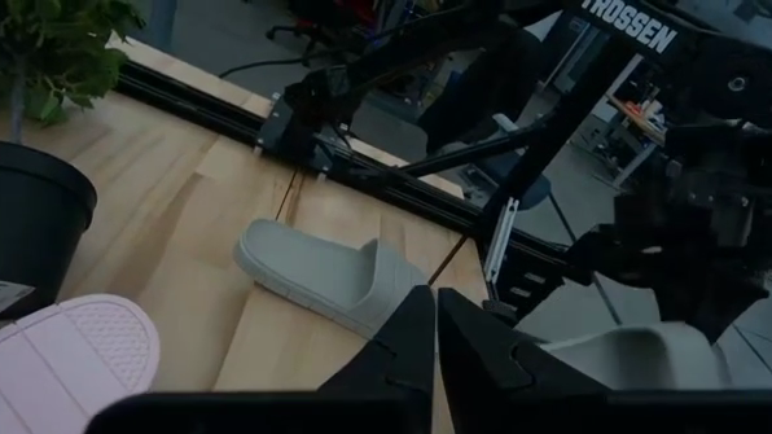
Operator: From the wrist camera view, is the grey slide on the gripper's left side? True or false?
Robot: True.
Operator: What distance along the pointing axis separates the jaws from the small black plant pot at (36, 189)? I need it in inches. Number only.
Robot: 8.4
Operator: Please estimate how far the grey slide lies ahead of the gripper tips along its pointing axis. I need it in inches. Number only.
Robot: 11.7
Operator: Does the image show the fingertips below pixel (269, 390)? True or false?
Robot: False.
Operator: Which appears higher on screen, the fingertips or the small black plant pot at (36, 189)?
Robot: The small black plant pot at (36, 189).
